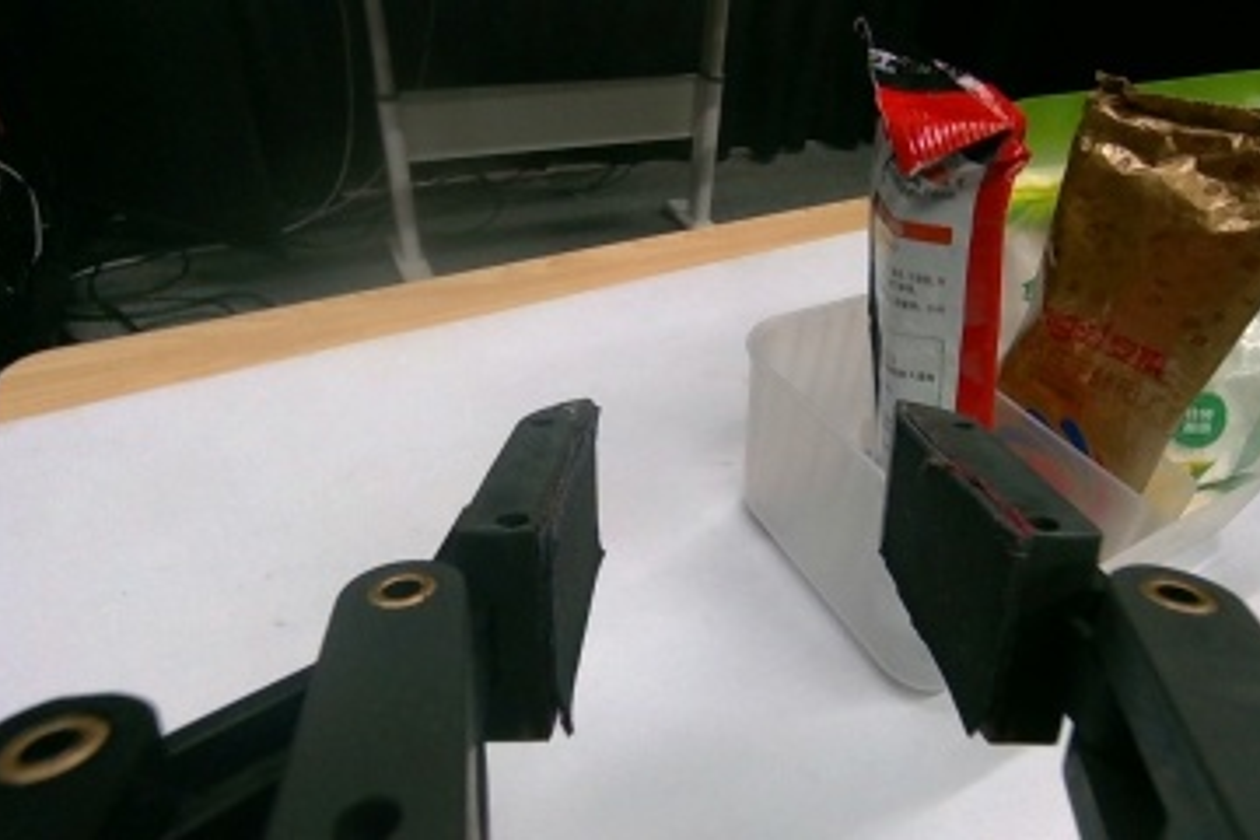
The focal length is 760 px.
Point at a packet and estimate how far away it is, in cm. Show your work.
Location: (1205, 183)
Edges: (1060, 189), (1252, 317)
Size in pixels = sqrt((1252 - 1060)^2 + (317 - 189)^2) = 231 px
Physical size ≈ 8.3 cm
Depth = focal length * physical size / size in pixels = 760 * 8.3 / 231 = 27.3 cm
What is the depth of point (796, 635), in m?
0.31
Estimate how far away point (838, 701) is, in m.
0.29
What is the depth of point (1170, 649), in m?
0.06
